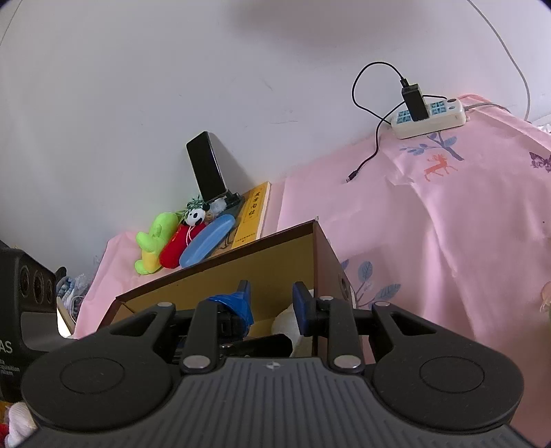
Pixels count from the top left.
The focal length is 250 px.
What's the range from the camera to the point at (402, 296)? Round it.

About 9 in.

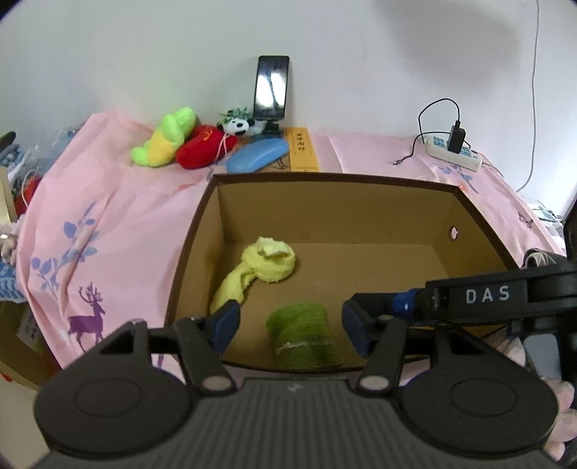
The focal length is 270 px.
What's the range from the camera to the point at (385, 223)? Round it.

About 14 in.

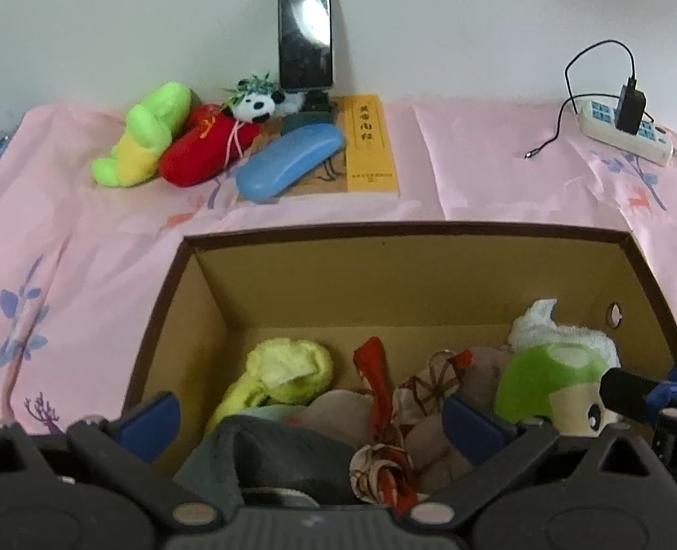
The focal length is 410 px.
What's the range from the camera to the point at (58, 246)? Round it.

About 16 in.

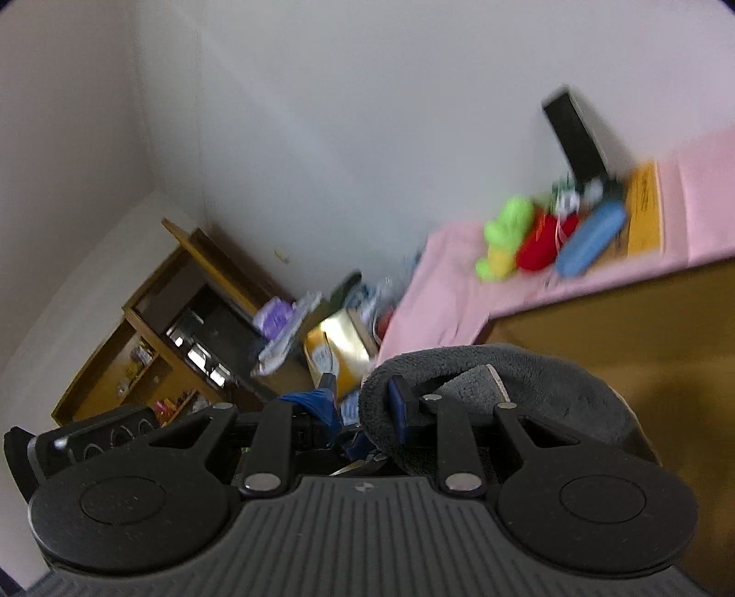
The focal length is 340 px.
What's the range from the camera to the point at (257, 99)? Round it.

About 35 in.

